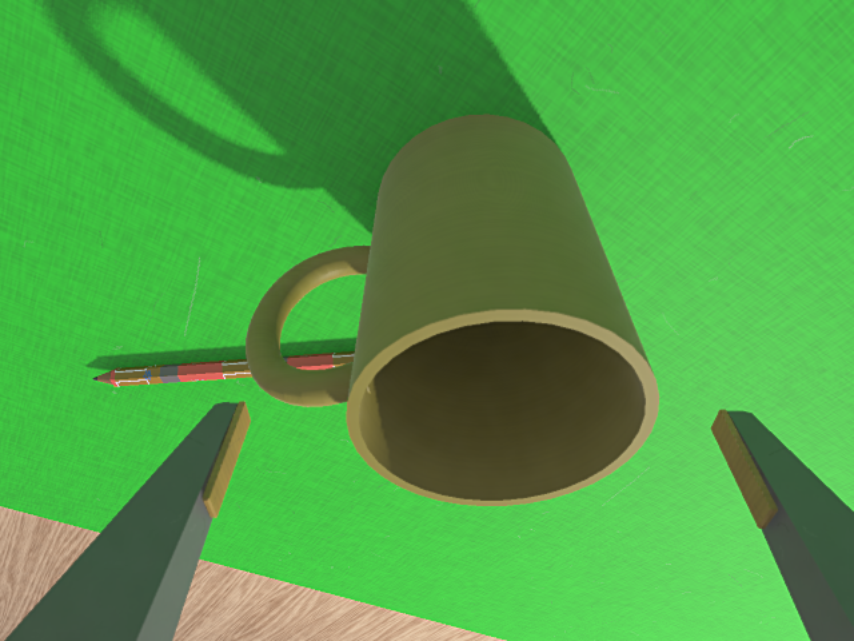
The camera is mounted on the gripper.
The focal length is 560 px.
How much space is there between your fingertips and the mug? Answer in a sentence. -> It's 0.059 metres.
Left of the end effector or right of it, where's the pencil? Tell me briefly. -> Left, that's it.
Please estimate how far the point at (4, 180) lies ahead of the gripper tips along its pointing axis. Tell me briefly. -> About 0.097 metres.
